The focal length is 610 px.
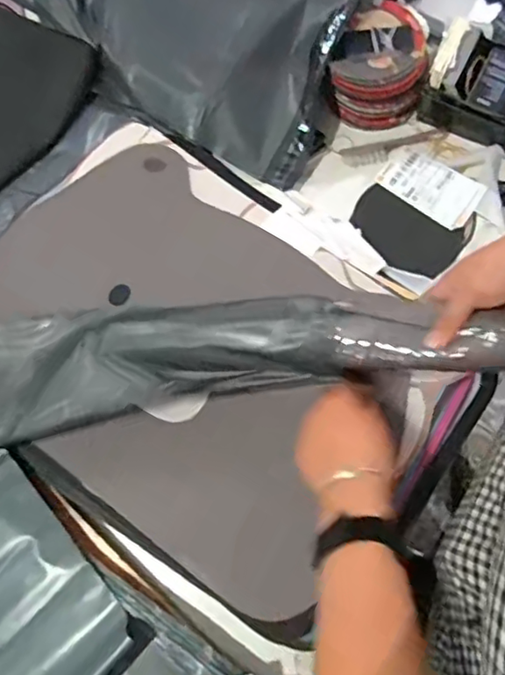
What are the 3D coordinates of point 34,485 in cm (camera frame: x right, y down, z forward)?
(-24.5, 16.3, 71.3)

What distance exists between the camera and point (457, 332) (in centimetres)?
55.0

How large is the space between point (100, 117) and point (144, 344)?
44.0cm

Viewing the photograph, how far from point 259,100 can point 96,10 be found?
30.0 cm

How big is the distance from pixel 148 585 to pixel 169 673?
9.0 centimetres

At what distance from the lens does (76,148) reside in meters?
0.900

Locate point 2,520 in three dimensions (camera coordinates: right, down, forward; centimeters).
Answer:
(-27.4, 19.7, 69.9)

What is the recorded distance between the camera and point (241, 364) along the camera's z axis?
0.625 metres

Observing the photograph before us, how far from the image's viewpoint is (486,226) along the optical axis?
0.773 meters

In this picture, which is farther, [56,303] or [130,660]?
[56,303]

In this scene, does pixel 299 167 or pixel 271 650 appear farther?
pixel 299 167

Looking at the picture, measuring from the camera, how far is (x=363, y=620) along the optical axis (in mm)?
432

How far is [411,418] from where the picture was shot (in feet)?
2.219

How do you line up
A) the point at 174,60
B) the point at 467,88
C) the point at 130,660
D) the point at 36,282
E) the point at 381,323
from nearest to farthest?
the point at 381,323
the point at 130,660
the point at 467,88
the point at 174,60
the point at 36,282

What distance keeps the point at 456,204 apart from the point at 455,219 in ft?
0.064

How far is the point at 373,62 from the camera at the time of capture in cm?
76.4

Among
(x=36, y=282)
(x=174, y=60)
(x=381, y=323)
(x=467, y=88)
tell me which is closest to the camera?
(x=381, y=323)

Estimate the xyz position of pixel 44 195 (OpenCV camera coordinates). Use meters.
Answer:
(-0.288, -0.200, 0.833)

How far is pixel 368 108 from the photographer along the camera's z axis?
0.802 meters

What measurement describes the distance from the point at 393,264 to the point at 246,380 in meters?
0.262

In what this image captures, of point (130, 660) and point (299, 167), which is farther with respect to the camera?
point (299, 167)

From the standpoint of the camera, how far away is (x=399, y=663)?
41.3cm

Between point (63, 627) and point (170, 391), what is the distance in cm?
26.0
